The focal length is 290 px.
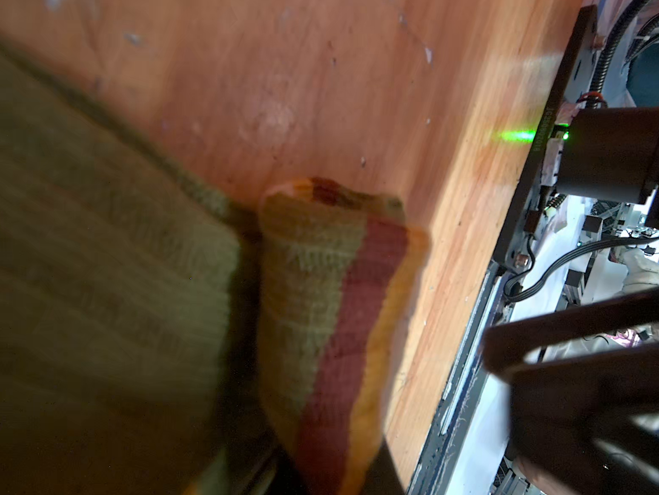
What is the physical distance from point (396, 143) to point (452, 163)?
4.6 cm

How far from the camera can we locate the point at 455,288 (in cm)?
17.7

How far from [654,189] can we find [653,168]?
2.4 cm

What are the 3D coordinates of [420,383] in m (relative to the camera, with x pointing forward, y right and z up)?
(0.178, 0.057, -0.078)

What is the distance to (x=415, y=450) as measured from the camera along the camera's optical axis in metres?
0.204

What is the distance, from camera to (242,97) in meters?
0.063

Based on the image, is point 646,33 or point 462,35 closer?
point 462,35

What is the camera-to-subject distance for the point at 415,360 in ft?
0.539

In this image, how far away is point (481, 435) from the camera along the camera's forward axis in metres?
0.364

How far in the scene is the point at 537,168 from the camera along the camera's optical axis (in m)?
0.210

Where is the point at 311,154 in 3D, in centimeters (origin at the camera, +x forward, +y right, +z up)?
(7.9, -0.5, 2.4)

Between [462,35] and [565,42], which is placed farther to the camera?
[565,42]

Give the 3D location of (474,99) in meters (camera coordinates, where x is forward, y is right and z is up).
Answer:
(0.132, 0.068, 0.065)

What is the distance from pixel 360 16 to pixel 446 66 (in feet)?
0.165

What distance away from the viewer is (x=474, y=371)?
0.852ft

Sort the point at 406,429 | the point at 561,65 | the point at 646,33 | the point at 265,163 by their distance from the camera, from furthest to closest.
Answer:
1. the point at 646,33
2. the point at 561,65
3. the point at 406,429
4. the point at 265,163

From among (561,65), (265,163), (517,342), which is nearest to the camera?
(265,163)

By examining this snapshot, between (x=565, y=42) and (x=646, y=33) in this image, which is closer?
(x=565, y=42)

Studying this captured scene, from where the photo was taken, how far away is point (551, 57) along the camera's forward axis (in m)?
0.187

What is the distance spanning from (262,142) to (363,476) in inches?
2.89

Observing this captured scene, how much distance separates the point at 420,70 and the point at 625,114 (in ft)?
0.637

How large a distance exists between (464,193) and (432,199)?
1.28 inches

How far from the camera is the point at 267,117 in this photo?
6.8 centimetres
